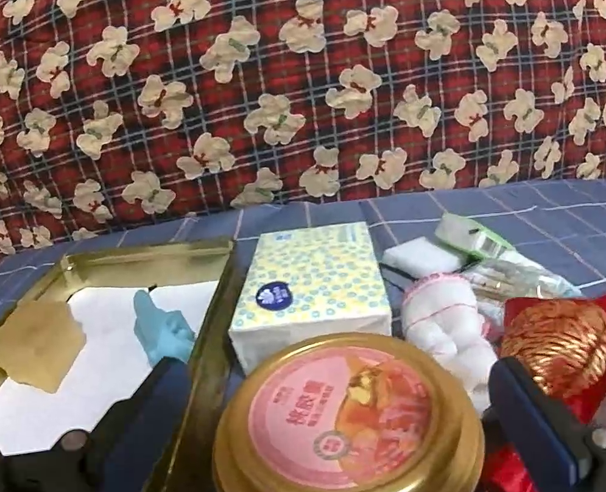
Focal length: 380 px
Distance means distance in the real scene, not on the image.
How far is the spot at pixel [66, 313] to the spot at pixel [172, 251]?
Answer:
Approx. 111mm.
What's the z-distance of the spot at pixel [126, 166] from the camera?
Answer:
Approx. 465mm.
Please tell me the depth of the spot at pixel [142, 375] as seen from the camera.
Answer:
Approx. 232mm.
What depth would a depth sensor at the camera report for the spot at pixel [172, 251]?
Answer:
Approx. 320mm.
Next, the distance between the spot at pixel [39, 324] and the spot at pixel [145, 62].
Answer:
Approx. 336mm.
How far is the spot at pixel [145, 62] from where the picture was taken?
Answer:
Approx. 401mm.
